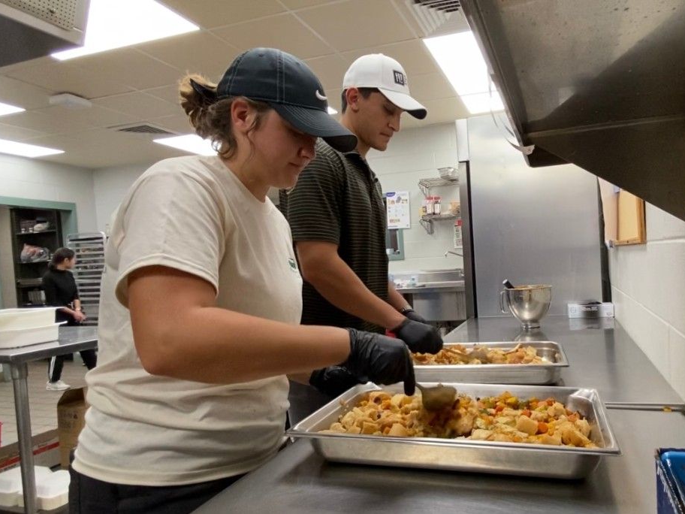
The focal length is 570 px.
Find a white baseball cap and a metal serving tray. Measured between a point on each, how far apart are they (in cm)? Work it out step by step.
White baseball cap: pixel (384, 81), depth ~ 146.4 cm
Metal serving tray: pixel (463, 446), depth ~ 79.8 cm
Gap in the image plane ~ 72.7 cm
Depth gap = 146.4 - 79.8 = 66.6 cm
Total distance = sqrt(gap in the image plane**2 + depth gap**2) = sqrt(72.7**2 + 66.6**2) = 98.6 cm
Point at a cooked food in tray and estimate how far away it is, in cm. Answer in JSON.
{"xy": [467, 421], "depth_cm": 89.8}
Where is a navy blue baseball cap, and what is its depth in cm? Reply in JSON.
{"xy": [284, 93], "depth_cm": 94.0}
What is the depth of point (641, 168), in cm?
98.0
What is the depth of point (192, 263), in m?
0.799
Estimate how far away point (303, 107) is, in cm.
96.1
